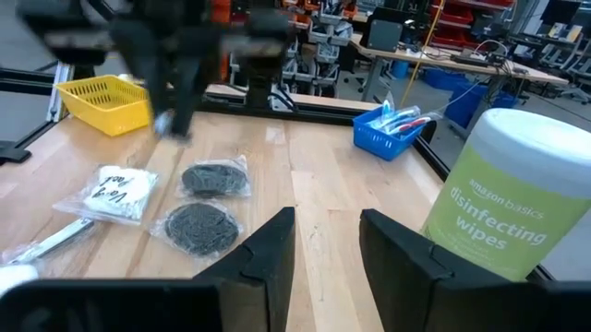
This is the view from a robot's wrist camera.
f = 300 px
> Quick one: left or right to line the gripper up with the white packet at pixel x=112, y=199?
A: right B: left
B
> Is the dark grey round disc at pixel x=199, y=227 at a distance of more than 30 inches from the gripper's fingertips, in a straight line?
A: Yes B: No
B
> Quick check: if the gripper pushes 20 inches straight ahead, do the fingertips go beyond the white packet?
A: Yes B: No
A
